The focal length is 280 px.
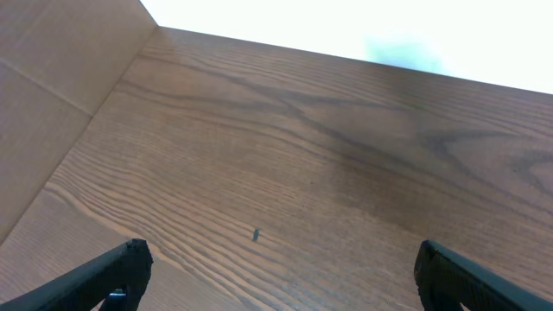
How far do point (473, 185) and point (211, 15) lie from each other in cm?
44.3

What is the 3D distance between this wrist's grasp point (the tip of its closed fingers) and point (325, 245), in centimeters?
23.3

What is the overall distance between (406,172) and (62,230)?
474 mm

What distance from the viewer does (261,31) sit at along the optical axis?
44.2 centimetres

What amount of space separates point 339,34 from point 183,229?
13.04 inches

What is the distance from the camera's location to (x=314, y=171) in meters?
0.351

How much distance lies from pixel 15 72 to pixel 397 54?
1.663 feet

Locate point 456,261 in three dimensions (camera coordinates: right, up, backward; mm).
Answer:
(48, -28, -74)

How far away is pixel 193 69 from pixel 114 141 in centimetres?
17.3

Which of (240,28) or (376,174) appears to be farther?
(240,28)

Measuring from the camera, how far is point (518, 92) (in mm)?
334

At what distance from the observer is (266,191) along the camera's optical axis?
355 mm

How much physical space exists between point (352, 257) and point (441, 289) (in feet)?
0.786

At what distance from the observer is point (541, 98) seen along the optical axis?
326 mm

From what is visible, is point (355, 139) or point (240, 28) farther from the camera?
point (240, 28)

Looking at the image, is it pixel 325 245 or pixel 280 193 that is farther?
pixel 280 193

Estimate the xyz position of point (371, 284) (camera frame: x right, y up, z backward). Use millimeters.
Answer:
(96, -132, -287)

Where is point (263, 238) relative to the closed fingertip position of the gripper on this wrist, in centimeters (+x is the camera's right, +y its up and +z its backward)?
(-1.6, -6.4, -23.6)

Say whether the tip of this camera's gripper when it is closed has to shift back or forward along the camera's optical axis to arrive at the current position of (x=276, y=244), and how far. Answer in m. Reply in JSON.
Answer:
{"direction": "forward", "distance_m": 0.230}

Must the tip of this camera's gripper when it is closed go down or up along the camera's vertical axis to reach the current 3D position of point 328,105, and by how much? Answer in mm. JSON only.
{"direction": "up", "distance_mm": 103}

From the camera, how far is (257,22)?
425 mm

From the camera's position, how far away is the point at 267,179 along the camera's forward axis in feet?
1.186

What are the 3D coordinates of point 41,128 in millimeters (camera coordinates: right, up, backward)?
(-355, 42, -415)

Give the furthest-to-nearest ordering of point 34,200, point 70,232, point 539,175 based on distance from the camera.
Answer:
point 34,200 > point 70,232 > point 539,175

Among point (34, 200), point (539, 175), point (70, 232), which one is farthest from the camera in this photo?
point (34, 200)

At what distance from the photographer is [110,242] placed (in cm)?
37.4

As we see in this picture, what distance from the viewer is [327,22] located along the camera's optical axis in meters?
0.372
